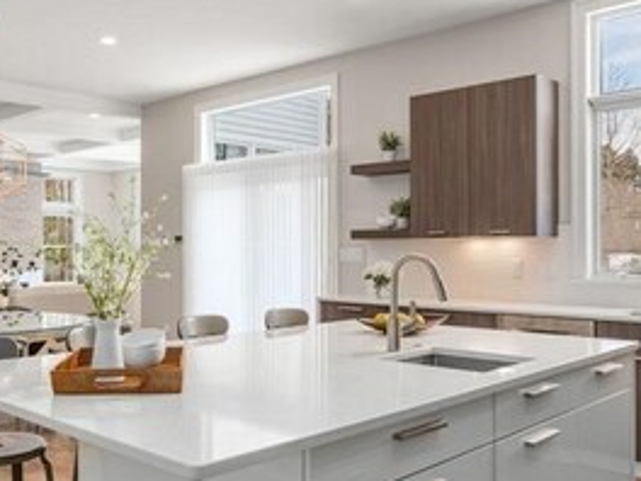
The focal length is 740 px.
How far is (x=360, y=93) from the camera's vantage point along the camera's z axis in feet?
19.6

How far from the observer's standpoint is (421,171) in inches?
206

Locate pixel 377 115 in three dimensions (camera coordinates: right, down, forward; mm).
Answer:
(419, -977, 5869)

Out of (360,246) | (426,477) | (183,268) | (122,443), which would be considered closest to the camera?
(122,443)

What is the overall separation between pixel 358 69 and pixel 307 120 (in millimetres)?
773

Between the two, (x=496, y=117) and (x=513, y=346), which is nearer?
(x=513, y=346)

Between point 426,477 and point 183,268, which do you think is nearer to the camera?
point 426,477

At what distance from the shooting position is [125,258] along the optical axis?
78.0 inches

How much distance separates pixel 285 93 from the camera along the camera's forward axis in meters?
6.54

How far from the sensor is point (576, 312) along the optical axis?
4.28m

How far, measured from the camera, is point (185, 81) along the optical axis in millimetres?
6900

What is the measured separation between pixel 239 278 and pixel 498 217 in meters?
2.78

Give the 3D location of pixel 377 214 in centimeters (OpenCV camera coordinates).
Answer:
(42, -20, 589)

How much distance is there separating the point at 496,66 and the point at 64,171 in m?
9.85

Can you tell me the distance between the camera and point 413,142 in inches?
208

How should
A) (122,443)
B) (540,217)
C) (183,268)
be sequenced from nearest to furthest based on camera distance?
(122,443) < (540,217) < (183,268)

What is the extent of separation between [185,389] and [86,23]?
3871 millimetres

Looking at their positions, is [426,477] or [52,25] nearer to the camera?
[426,477]

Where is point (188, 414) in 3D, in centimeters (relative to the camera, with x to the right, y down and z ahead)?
(-31, 40, 168)

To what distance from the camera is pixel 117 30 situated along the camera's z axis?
5263 mm

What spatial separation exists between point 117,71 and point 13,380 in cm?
496

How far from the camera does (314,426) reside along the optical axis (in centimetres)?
157

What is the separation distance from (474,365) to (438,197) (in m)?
2.48
